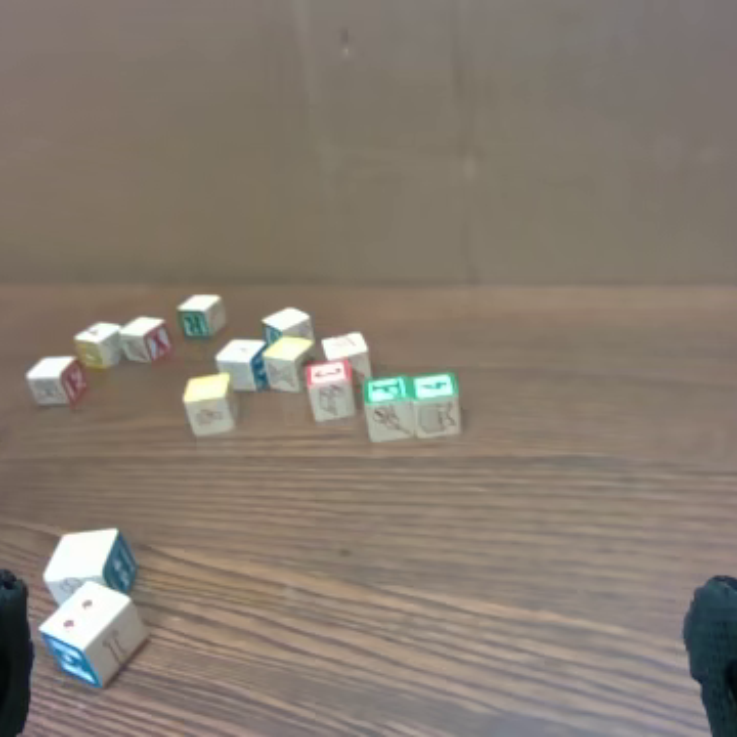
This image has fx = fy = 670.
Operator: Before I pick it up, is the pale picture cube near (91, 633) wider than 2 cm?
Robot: Yes.
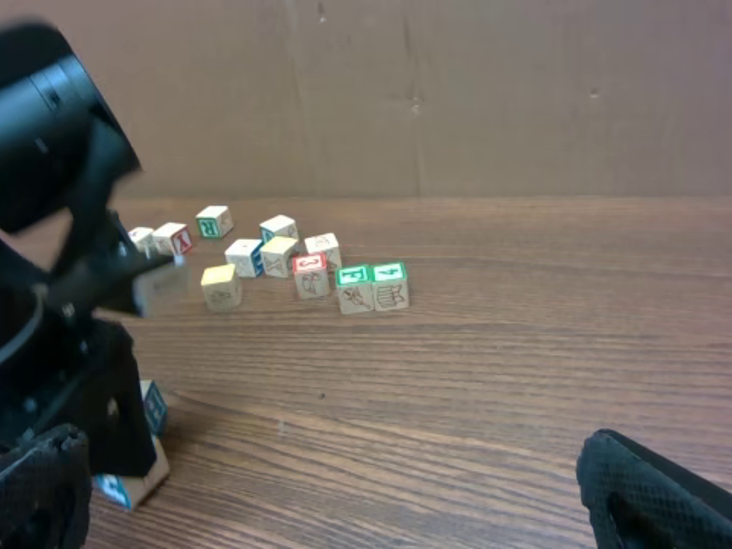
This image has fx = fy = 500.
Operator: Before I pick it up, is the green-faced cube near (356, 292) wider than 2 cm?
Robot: Yes.
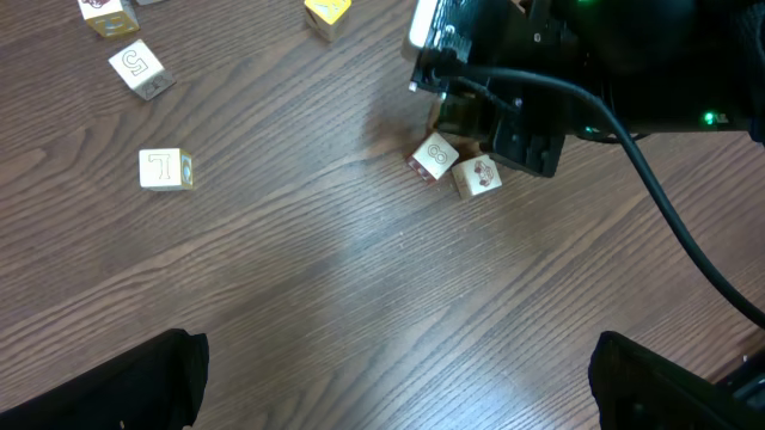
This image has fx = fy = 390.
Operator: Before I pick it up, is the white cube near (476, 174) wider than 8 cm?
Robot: No.
